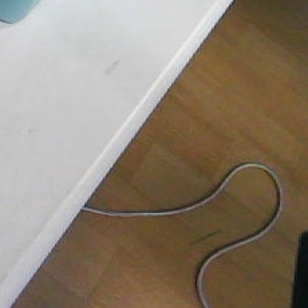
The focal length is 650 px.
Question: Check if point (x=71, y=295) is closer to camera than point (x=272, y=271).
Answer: Yep.

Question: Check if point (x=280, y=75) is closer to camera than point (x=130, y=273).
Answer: Nope.

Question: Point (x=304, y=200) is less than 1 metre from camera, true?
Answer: Nope.

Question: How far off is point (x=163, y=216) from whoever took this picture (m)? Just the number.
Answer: 1.26

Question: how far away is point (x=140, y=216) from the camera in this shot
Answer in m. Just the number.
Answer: 1.24

